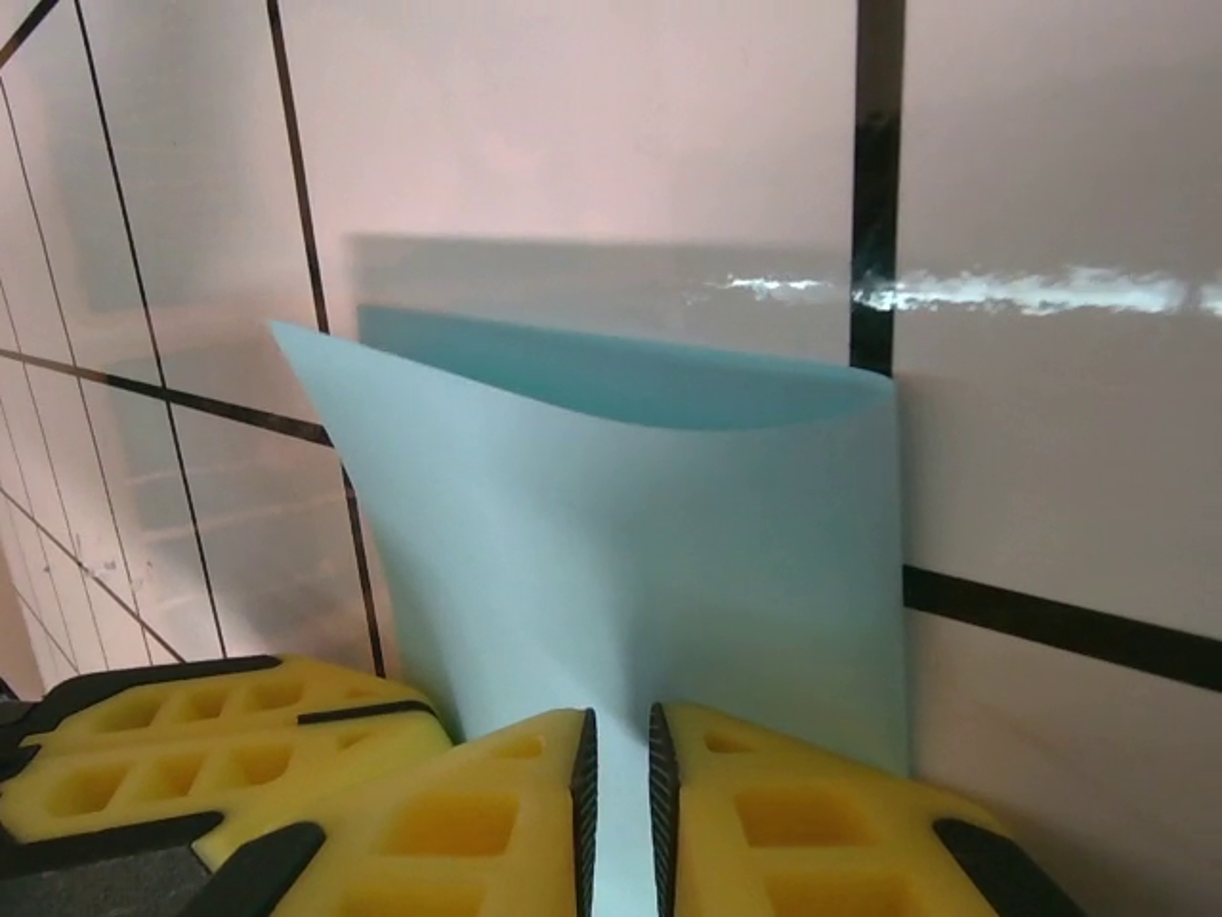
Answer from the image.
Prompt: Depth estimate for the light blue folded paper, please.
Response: 9.1 cm.

